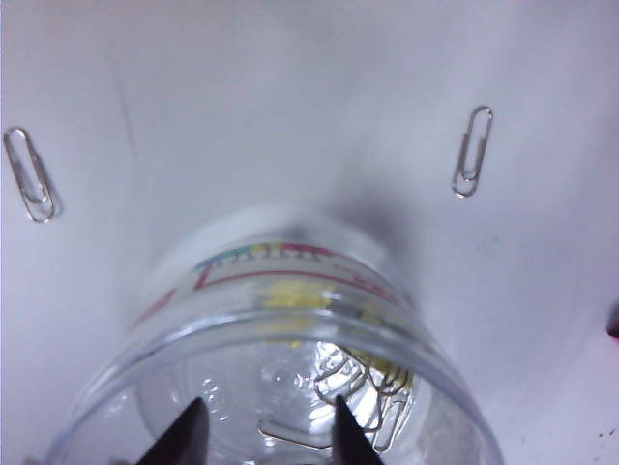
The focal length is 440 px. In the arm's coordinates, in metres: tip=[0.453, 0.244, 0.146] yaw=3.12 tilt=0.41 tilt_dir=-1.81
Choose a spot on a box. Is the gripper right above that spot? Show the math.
Box: at (291, 325)
Spot straight below the gripper: (276, 322)
Gap right in the picture ≈ 0.005 m
Gap up in the picture ≈ -0.001 m
Picture right, in the arm's axes = (cos(yaw), sin(yaw)) = (cos(3.12), sin(3.12)) = (-1.000, 0.022)
Picture up, in the arm's axes = (-sin(yaw), cos(yaw)) = (-0.022, -1.000)
Move = gap right * picture right + gap up * picture up = 0.005 * (-1.000, 0.022) + (-0.001) * (-0.022, -1.000) = (-0.005, 0.001) m
New position = tip + move = (0.453, 0.244) + (-0.005, 0.001) = (0.448, 0.245) m
Length of the move = sqrt((-0.005)^2 + 0.001^2) = 0.005 m
Lined up (within 0.02 m)? 0.005 < 0.02, so yes
